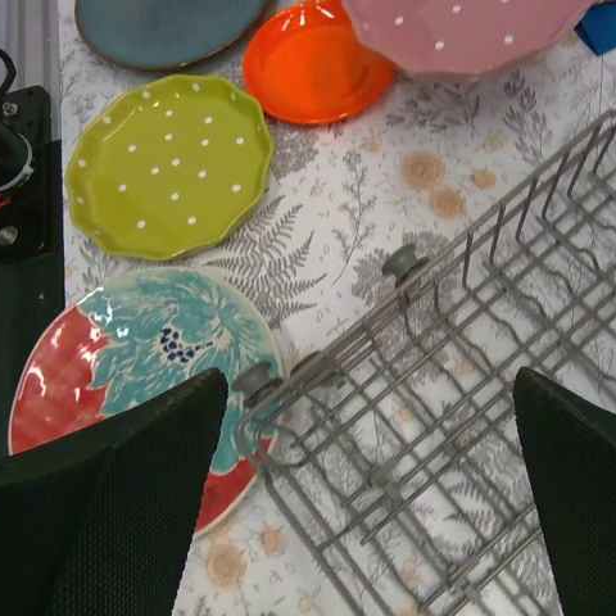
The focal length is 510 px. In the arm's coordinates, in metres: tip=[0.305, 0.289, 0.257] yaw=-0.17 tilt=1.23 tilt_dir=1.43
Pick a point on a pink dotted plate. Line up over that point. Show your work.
Pink dotted plate: pixel (430, 37)
Spot straight below the gripper: (401, 450)
Error right in the picture ≈ 0.030 m
Error up in the picture ≈ 0.271 m
Picture right, in the arm's axes = (cos(yaw), sin(yaw)) = (cos(-0.17), sin(-0.17)) = (0.986, -0.169)
Picture up, in the arm's axes = (-sin(yaw), cos(yaw)) = (0.169, 0.986)
Move = error right × picture right + error up × picture up = 0.030 × (0.986, -0.169) + 0.271 × (0.169, 0.986) = (0.075, 0.262) m
New position = tip + move = (0.305, 0.289) + (0.075, 0.262) = (0.380, 0.551) m
Length of the move = √(0.075² + 0.262²) = 0.273 m
Lined up to begin with (within 0.02 m)? 0.273 ≥ 0.02, so no
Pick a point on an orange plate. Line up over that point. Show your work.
Orange plate: pixel (311, 73)
Spot straight below the gripper: (401, 450)
Error right in the picture ≈ -0.082 m
Error up in the picture ≈ 0.352 m
Picture right, in the arm's axes = (cos(yaw), sin(yaw)) = (cos(-0.17), sin(-0.17)) = (0.986, -0.169)
Picture up, in the arm's axes = (-sin(yaw), cos(yaw)) = (0.169, 0.986)
Move = error right × picture right + error up × picture up = -0.082 × (0.986, -0.169) + 0.352 × (0.169, 0.986) = (-0.021, 0.361) m
New position = tip + move = (0.305, 0.289) + (-0.021, 0.361) = (0.284, 0.650) m
Length of the move = √((-0.021)² + 0.361²) = 0.362 m
Lined up to begin with (within 0.02 m)? 0.362 ≥ 0.02, so no
